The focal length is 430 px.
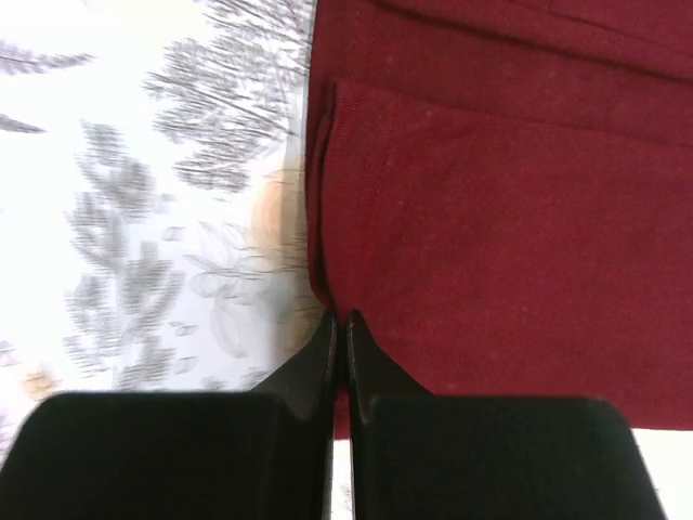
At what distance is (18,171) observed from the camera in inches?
5.11

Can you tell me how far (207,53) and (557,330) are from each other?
158 mm

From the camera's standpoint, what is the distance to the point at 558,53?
0.14 meters

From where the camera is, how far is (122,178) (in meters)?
0.14

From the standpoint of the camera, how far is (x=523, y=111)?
14.6 centimetres

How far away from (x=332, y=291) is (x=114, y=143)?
8.4 cm

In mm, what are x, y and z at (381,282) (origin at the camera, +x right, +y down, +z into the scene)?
(12, 6, 150)

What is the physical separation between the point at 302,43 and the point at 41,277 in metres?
0.11

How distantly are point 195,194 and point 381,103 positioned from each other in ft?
0.22

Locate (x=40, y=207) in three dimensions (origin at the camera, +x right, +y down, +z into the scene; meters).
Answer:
(-0.097, -0.018, 0.133)

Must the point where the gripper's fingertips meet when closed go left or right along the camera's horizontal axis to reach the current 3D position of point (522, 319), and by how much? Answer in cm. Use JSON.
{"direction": "right", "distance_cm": 6.8}

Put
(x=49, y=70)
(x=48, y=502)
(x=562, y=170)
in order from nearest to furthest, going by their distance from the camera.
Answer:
(x=48, y=502), (x=49, y=70), (x=562, y=170)

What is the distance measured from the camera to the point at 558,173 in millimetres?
151

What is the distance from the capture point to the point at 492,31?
13.6 cm

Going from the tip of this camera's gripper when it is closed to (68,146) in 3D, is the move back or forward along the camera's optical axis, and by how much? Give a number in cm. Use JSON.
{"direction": "back", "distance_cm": 1.9}

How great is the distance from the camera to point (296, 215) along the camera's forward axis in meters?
0.14

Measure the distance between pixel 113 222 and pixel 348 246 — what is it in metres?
0.08

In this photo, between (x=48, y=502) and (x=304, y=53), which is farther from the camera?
(x=304, y=53)

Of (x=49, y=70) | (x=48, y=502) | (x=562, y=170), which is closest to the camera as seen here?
(x=48, y=502)

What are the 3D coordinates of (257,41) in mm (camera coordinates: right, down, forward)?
(-28, -69, 131)

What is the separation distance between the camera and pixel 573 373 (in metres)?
0.17

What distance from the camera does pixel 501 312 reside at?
15.9 centimetres

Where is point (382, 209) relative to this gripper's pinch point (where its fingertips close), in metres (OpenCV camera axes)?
(0.014, -0.038, -0.004)

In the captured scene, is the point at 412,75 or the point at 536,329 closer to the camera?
the point at 412,75

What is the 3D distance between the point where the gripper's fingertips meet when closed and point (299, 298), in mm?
17

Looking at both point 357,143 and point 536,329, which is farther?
point 536,329

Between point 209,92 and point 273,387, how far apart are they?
9.7 centimetres
